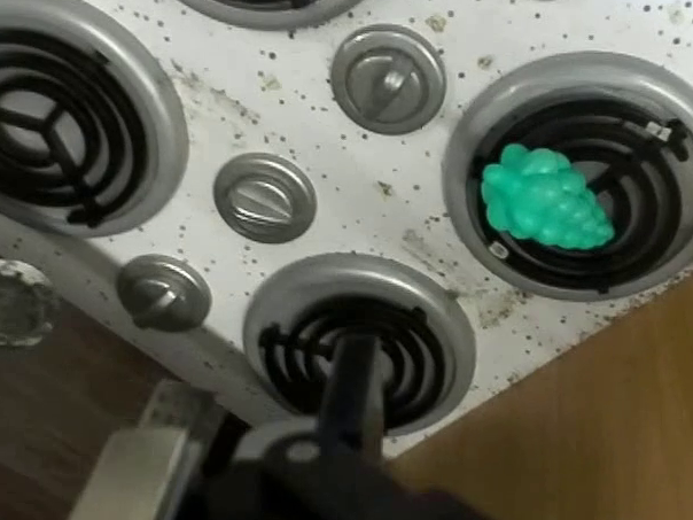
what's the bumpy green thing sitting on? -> the right-hand coil burner
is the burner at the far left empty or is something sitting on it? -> It's empty, nothing is sitting on it.
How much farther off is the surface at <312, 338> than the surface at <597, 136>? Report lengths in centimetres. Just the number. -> 11.1
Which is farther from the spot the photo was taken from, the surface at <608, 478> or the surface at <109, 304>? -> surface at <109, 304>
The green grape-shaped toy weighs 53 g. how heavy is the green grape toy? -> 53 g
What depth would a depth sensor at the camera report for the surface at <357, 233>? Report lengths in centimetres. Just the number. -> 44.0
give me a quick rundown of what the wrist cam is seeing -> The camera looks down at a white speckled stovetop with black coil burners in silver pans and several silver control knobs. A bumpy teal-green object that looks like a toy bunch of grapes is on the stove, and wood-look surfaces show at the edges. Part of a dark gripper is visible at the bottom.
